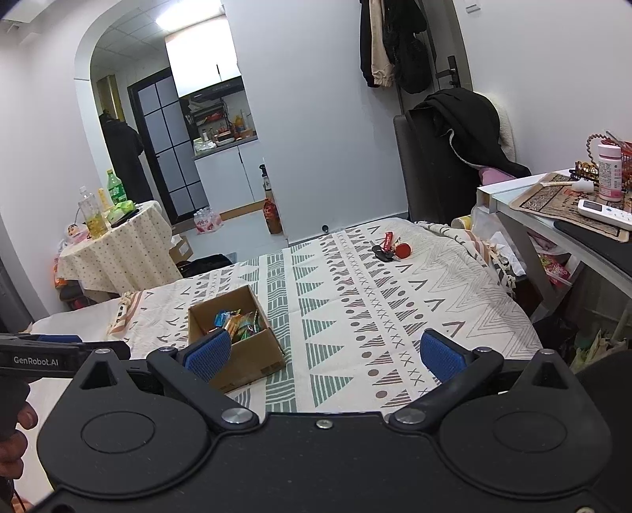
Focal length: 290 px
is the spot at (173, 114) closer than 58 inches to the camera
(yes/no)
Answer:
No
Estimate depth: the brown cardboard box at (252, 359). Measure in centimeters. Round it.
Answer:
Approximately 48 centimeters.
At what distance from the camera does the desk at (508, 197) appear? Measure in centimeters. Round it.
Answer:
I'd say 42 centimeters.
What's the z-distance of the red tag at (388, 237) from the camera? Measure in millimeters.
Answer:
It's 845 millimeters away.
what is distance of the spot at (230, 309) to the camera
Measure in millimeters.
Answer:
Depth: 643 millimeters.
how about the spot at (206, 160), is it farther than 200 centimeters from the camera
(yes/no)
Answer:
Yes
